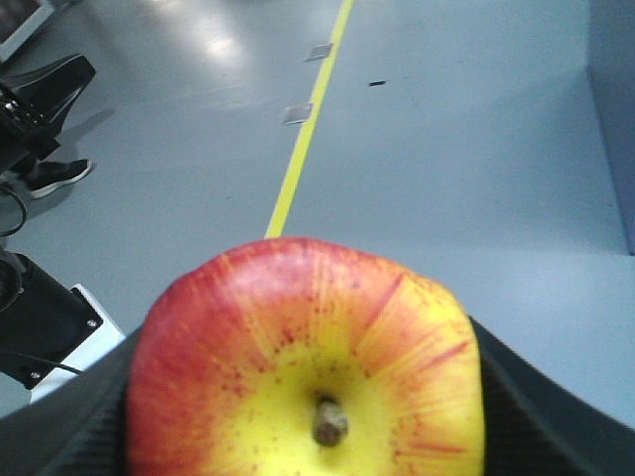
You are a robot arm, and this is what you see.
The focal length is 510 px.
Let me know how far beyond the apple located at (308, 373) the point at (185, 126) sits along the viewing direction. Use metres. 2.24
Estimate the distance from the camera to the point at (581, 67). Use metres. 1.72
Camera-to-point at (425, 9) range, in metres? 2.30
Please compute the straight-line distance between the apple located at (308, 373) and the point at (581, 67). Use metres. 1.96
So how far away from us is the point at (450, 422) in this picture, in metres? 0.09
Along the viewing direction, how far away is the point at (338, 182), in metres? 1.75
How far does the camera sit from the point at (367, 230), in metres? 1.57
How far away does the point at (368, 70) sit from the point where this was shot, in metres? 2.14
